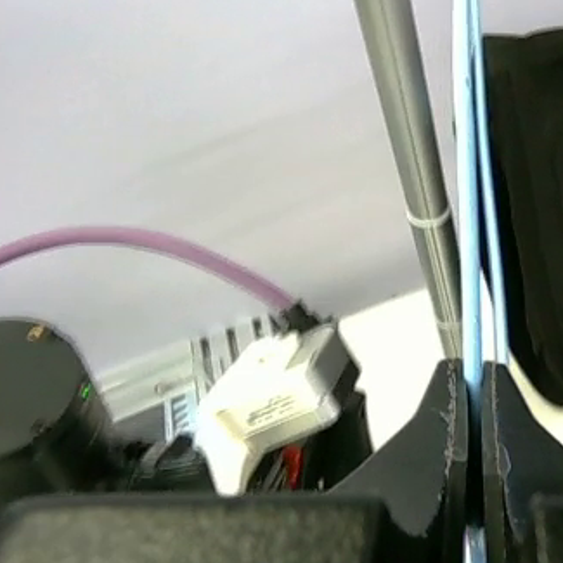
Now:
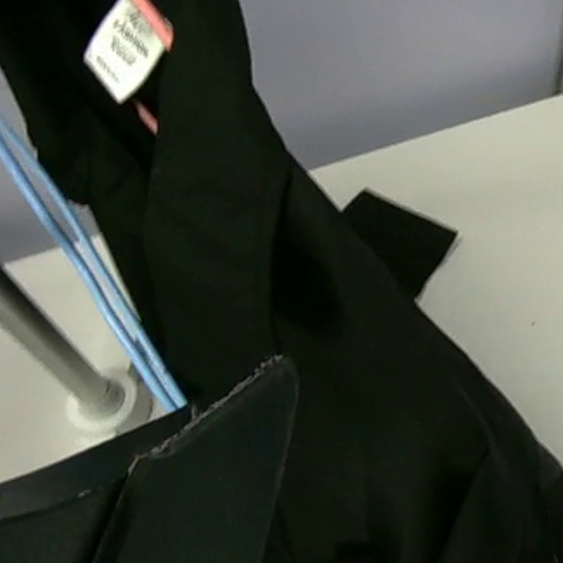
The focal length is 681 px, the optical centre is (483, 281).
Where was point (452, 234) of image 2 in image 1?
out of view
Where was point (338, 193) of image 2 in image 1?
out of view
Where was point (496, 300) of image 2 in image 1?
out of view
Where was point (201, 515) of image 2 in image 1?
on the gripper
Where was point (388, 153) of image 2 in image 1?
out of view
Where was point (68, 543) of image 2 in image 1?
on the gripper
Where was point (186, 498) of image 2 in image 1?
on the gripper
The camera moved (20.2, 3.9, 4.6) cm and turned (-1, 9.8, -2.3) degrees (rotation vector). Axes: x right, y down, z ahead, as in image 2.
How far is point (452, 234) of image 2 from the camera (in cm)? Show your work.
Match in image 1: out of view, so can't triangulate
Depth ≈ 68.1 cm
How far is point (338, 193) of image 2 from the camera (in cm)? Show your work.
Match in image 1: out of view, so can't triangulate
Depth ≈ 71.3 cm
